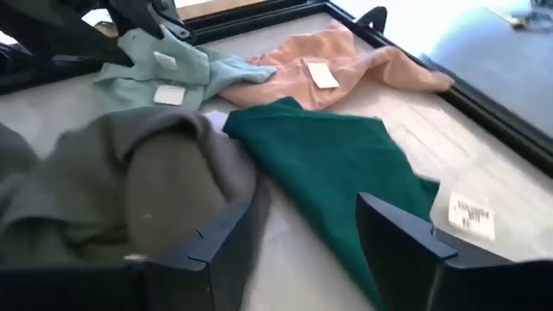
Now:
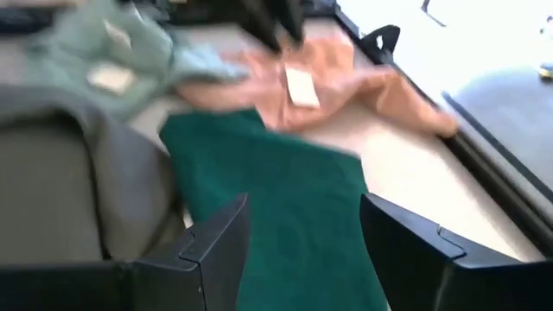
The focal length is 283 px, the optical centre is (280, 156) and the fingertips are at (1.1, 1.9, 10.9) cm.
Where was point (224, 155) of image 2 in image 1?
[284, 136]
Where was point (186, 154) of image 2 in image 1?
[257, 138]
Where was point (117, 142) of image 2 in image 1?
[215, 137]
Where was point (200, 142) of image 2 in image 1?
[264, 130]
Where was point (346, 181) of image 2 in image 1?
[378, 138]
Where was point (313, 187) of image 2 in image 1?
[356, 146]
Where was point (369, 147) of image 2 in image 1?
[386, 110]
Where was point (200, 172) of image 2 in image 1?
[272, 150]
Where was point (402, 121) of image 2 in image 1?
[406, 86]
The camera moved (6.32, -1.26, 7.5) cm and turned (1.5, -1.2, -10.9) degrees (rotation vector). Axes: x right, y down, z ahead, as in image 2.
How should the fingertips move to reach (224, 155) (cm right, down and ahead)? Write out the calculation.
Same point in image 1: (284, 136)
Lens distortion: small
With the camera's turn undone = (284, 136) rotated by (-1.5, 1.2, 10.9) degrees = (293, 145)
Disparity in x = 293 − 224 = 69 px
Pixels from centre = 293 − 280 = 13 px
Depth = (focal length × move right − pixels from centre × move ahead) ÷ disparity = (283 × 6.32 − 13 × 7.5) ÷ 69 = (1788.56 − 97.5) ÷ 69 = 1691.06 ÷ 69 = 24.5 cm
Right of the camera = (x − centre x) × depth ÷ focal length = (224 − 280) × 24.5 ÷ 283 = -4.8 cm
Down from the camera = (y − centre y) × depth ÷ focal length = (155 − 156) × 24.5 ÷ 283 = -0.1 cm
From the fingertips = (right, down, depth) − fingertips = (-4.8, -0.1, 24.5) − (1.1, 1.9, 10.9) = (-5.9, -2.0, 13.6) cm
Is that point where the fingertips would close? no
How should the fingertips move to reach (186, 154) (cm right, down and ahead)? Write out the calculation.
Same point in image 1: (257, 138)
Lens distortion: small
With the camera's turn undone = (257, 138) rotated by (-1.5, 1.2, 10.9) degrees = (266, 142)
Disparity in x = 266 − 186 = 80 px
Pixels from centre = 266 − 280 = -14 px
Depth = (focal length × move right − pixels from centre × move ahead) ÷ disparity = (283 × 6.32 − (-14) × 7.5) ÷ 80 = (1788.56 − (-105)) ÷ 80 = 1893.56 ÷ 80 = 23.7 cm
Right of the camera = (x − centre x) × depth ÷ focal length = (186 − 280) × 23.7 ÷ 283 = -7.9 cm
Down from the camera = (y − centre y) × depth ÷ focal length = (154 − 156) × 23.7 ÷ 283 = -0.2 cm
From the fingertips = (right, down, depth) − fingertips = (-7.9, -0.2, 23.7) − (1.1, 1.9, 10.9) = (-9.0, -2.1, 12.8) cm
Is that point where the fingertips would close? no
